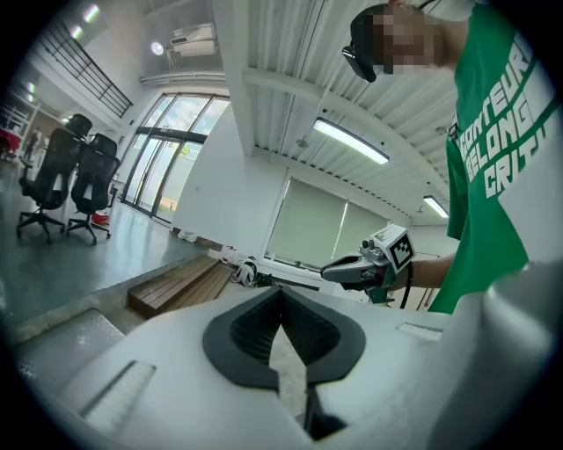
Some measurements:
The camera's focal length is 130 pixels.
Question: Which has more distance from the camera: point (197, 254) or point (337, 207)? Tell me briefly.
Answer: Point (337, 207) is the farther one.

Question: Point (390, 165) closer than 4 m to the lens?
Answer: yes

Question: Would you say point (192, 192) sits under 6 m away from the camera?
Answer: yes

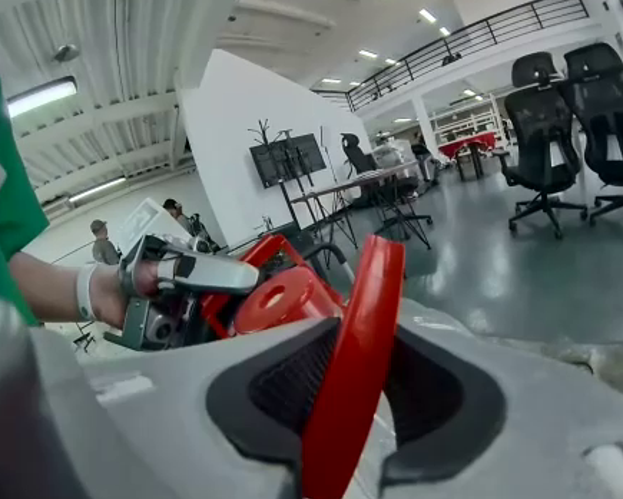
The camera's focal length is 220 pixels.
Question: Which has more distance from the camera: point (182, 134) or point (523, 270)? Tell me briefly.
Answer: Point (182, 134) is the farther one.

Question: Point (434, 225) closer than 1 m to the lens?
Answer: no

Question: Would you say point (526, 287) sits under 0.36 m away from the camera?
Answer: no

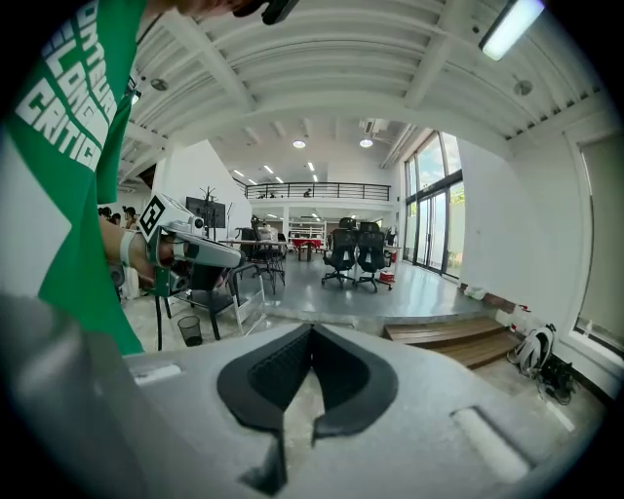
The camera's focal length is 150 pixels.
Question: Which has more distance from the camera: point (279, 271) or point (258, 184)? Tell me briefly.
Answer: Point (258, 184) is the farther one.

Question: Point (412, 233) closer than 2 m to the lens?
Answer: no

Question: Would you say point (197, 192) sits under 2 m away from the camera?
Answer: no

